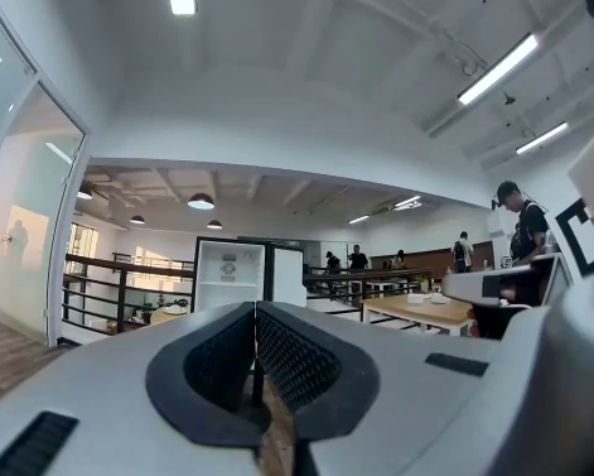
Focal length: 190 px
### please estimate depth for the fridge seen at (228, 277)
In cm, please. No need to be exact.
It's roughly 115 cm from the lens.

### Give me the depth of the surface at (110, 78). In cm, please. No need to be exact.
Roughly 105 cm.

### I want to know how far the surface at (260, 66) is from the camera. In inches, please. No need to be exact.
It's about 78 in away.

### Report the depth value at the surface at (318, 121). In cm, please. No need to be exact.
Looks like 223 cm.

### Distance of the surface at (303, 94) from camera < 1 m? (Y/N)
N

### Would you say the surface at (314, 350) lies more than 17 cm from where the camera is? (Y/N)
N

